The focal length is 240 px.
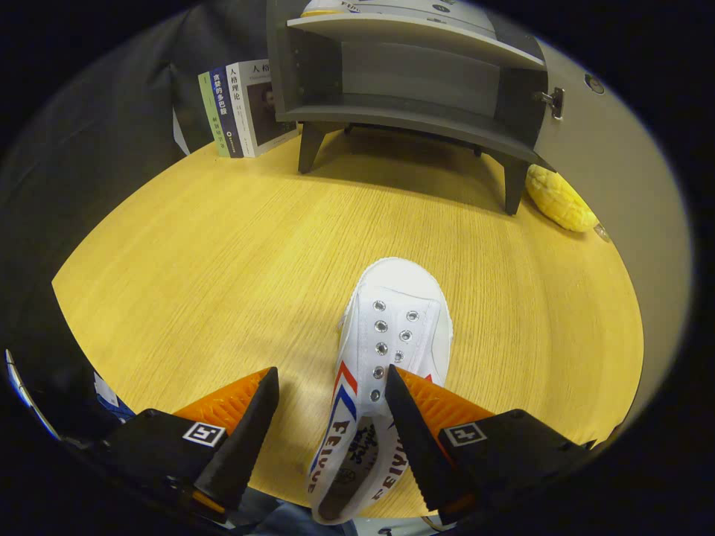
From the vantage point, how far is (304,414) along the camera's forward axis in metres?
0.140

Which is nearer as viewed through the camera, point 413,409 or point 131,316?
point 413,409

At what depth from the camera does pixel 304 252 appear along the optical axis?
0.231 meters

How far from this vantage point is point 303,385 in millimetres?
154

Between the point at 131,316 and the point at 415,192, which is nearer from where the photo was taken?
the point at 131,316

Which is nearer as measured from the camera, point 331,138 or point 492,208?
point 492,208

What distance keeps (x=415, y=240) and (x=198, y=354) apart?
240mm

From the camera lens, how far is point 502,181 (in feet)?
1.183

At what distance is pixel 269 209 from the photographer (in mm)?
273

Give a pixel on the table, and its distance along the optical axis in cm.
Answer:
(214, 268), 21.6 cm

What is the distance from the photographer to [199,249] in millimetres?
231

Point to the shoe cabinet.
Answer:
(410,82)

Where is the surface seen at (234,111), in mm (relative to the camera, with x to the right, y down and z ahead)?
(-197, -307, 286)

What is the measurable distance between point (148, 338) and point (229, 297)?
103mm

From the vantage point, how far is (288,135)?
0.413 meters

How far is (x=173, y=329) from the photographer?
0.171 metres

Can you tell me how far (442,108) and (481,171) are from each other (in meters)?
0.149

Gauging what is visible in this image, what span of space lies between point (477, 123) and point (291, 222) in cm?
31.2

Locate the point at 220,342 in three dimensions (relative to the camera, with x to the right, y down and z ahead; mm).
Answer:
(-112, 70, 168)
